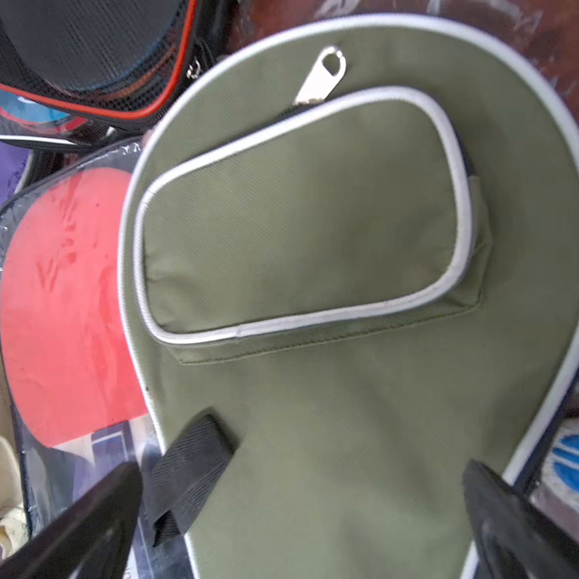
**Question:** Does the extended centerline of the gripper come within 3 cm of the black strap? Write 1 for yes and 0 for no.
**Answer:** 0

**Question:** How far is the black strap beyond where the jaws currently end, along the gripper axis?
**Answer:** Around 2.9 cm to go.

